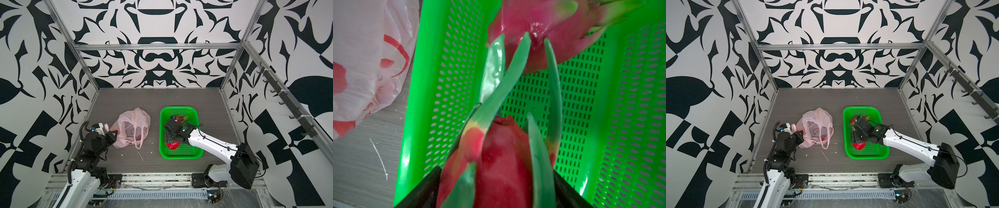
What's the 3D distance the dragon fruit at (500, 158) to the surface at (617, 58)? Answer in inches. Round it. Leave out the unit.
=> 9
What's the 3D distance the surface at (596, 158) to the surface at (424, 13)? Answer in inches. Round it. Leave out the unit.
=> 11
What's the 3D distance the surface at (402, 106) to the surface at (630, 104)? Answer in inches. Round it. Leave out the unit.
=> 14
